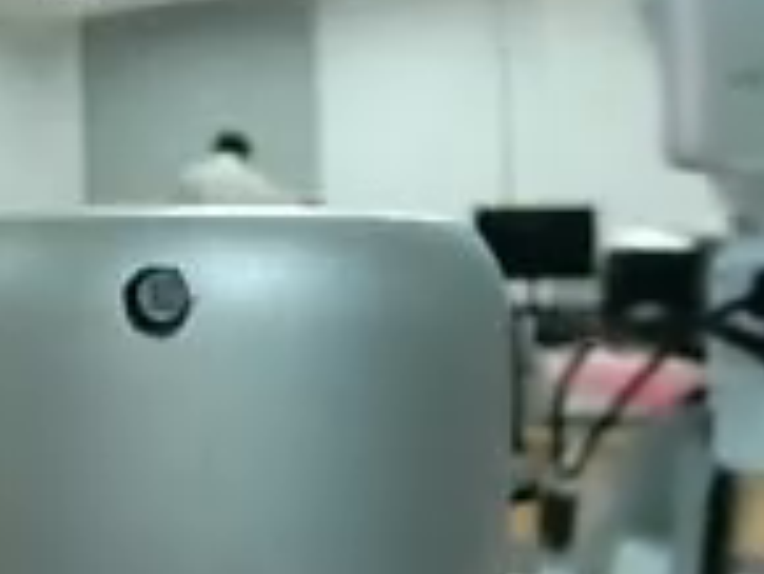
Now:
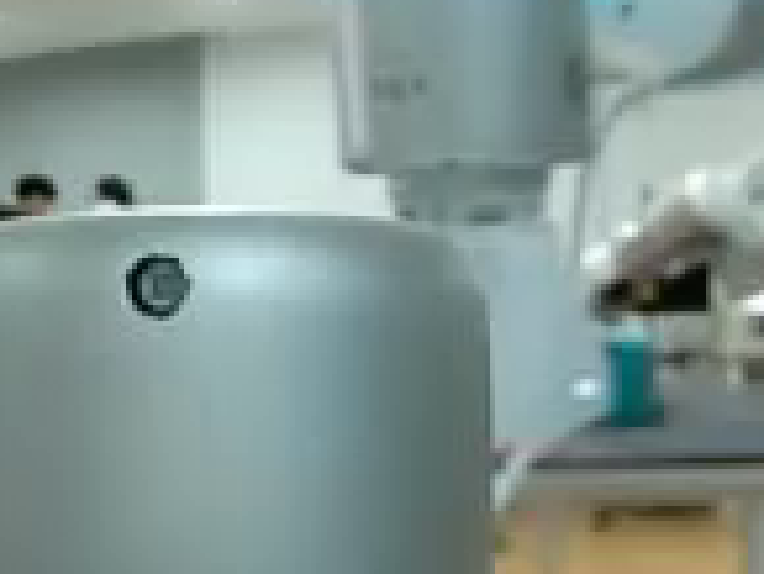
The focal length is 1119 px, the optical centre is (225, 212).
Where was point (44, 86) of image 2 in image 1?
[157, 40]
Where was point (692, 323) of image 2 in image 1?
out of view
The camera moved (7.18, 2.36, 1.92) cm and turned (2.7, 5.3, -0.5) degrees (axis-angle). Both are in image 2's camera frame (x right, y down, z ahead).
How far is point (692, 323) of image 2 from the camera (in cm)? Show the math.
In image 1: out of view, so can't triangulate
Depth: about 484.0 cm
